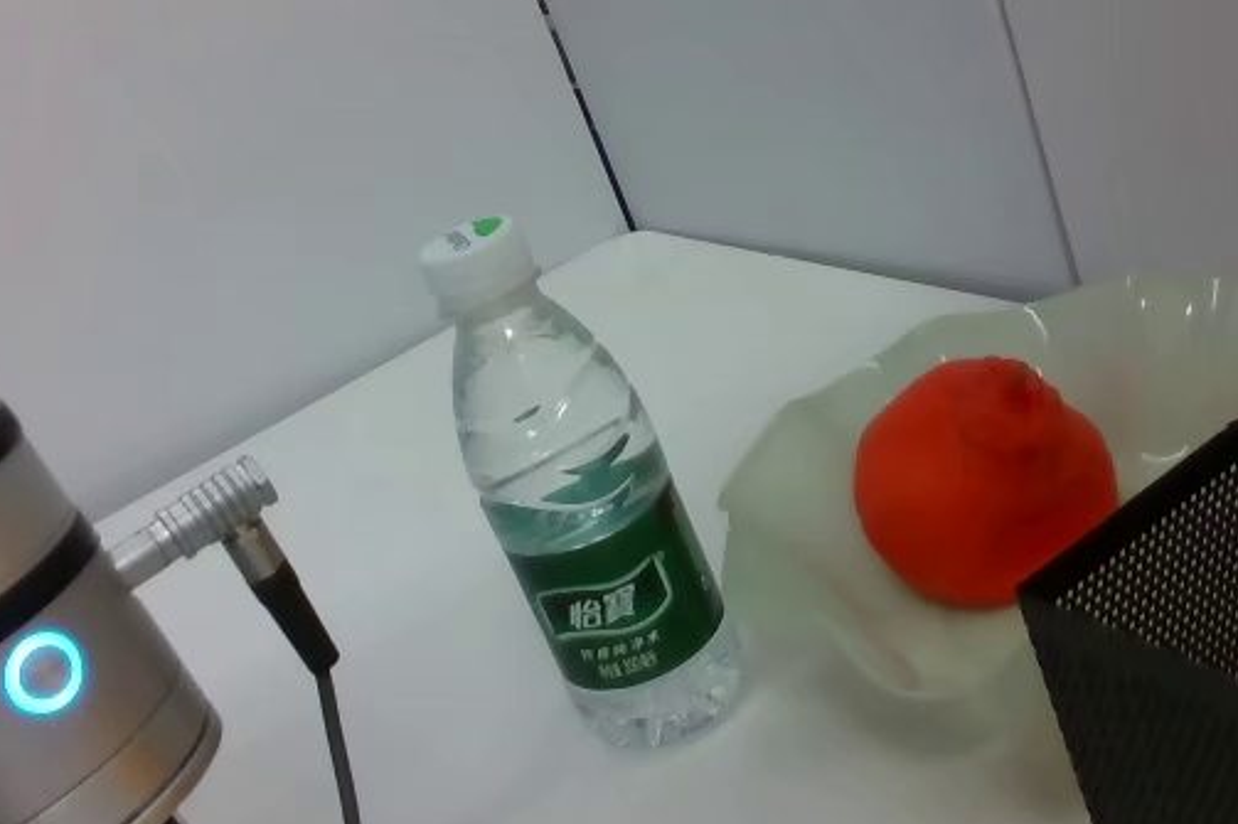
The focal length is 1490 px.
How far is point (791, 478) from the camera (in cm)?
51.7
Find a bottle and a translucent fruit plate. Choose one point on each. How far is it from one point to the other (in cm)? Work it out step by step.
Bottle: pixel (587, 495), depth ≈ 45.0 cm
Translucent fruit plate: pixel (1204, 338), depth ≈ 51.7 cm
Offset in the image plane ≈ 21.7 cm
Depth offset = 51.7 - 45.0 = 6.7 cm
Straight-line distance = sqrt(offset in the image plane^2 + depth offset^2) = sqrt(21.7^2 + 6.7^2) = 22.7 cm
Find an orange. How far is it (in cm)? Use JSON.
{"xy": [980, 475], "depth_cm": 47.0}
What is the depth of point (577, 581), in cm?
45.9
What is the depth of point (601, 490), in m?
0.451
